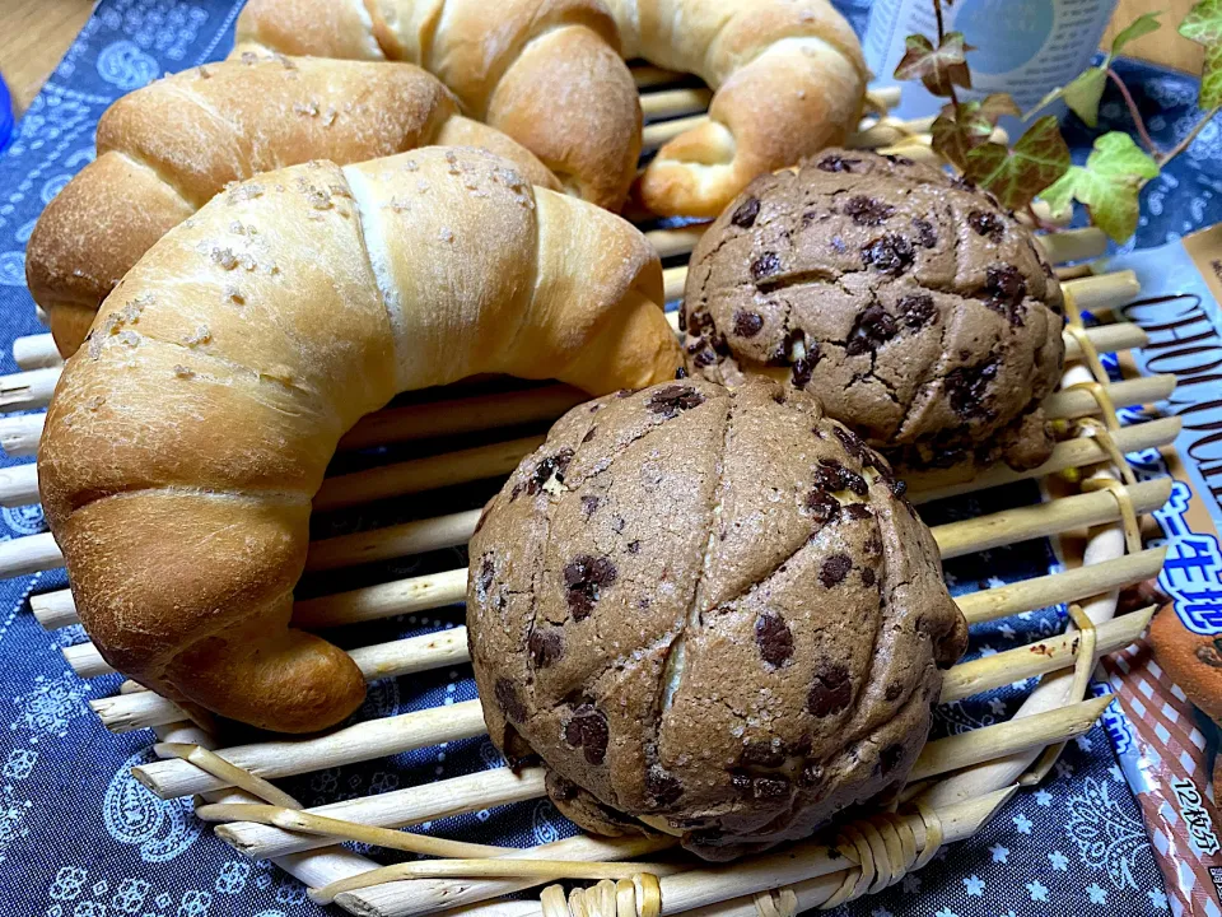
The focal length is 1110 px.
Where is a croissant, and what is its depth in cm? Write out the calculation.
Position in the image: (288, 387)
Endpoints: (79, 601), (537, 189)
Span in the image = sqrt((537 - 79)^2 + (601 - 189)^2) = 616 px
True span: about 13.6 cm
Depth = focal length * true span / span in the image = 1110 * 13.6 / 616 = 24.5 cm
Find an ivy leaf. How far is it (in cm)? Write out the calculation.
Position in the image: (1106, 185)
Endpoints: (1054, 213), (1142, 150)
Span in the image = sqrt((1142 - 1054)^2 + (213 - 150)^2) = 108 px
True span: about 3.1 cm
Depth = focal length * true span / span in the image = 1110 * 3.1 / 108 = 31.9 cm
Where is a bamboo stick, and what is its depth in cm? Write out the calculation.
Position in the image: (453, 639)
Endpoints: (87, 678), (1156, 571)
Span in the image = sqrt((1156 - 87)^2 + (678 - 571)^2) = 1074 px
True span: about 26.8 cm
Depth = focal length * true span / span in the image = 1110 * 26.8 / 1074 = 27.7 cm
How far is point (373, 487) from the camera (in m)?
0.288
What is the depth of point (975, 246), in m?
0.267
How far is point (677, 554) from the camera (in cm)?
22.0
